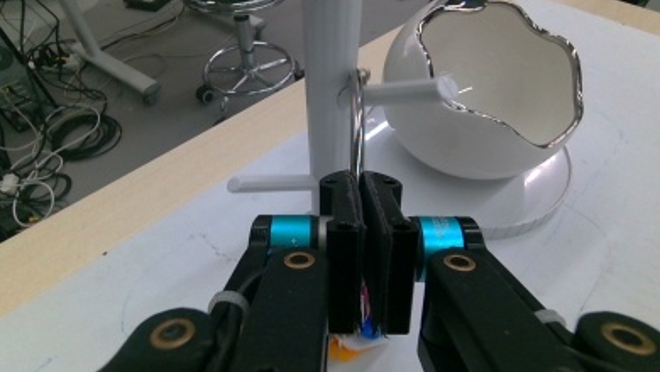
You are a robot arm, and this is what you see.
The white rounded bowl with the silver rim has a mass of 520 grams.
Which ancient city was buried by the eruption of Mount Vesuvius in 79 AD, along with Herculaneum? The ancient city of Pompeii was buried along with Herculaneum.
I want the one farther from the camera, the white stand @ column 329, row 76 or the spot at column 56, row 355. The spot at column 56, row 355.
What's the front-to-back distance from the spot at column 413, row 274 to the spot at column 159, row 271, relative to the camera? 16.3 cm.
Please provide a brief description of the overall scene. A black robotic gripper with blue accents is positioned above a white tabletop, in front of a white upright stand with pegs. A white, rounded bowl with a shiny silver rim sits beside the stand. In the background, a grey floor holds tangled cables and the wheeled metal base of a stool or chair.
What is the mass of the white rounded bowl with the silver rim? The bowl has a mass of 520 grams.
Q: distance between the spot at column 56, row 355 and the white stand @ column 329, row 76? 22.1 cm.
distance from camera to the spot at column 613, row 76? 38.7 cm.
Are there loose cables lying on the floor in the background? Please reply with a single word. Yes
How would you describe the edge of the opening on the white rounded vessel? The edge is wavy and irregular, with a shiny silver finish.
